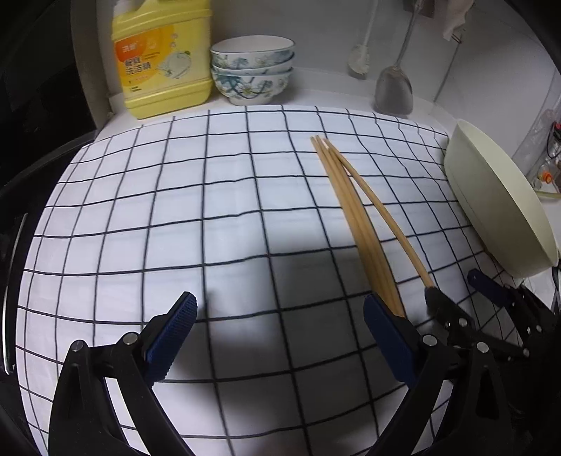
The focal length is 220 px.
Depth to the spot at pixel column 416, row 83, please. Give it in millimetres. Approx. 344 millimetres
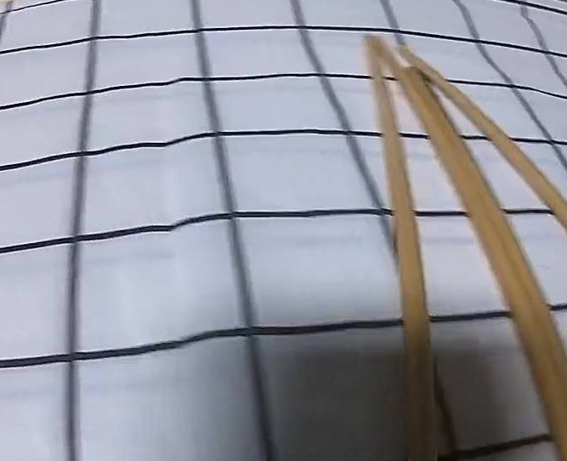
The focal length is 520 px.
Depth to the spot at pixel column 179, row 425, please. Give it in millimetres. Approx. 113 millimetres
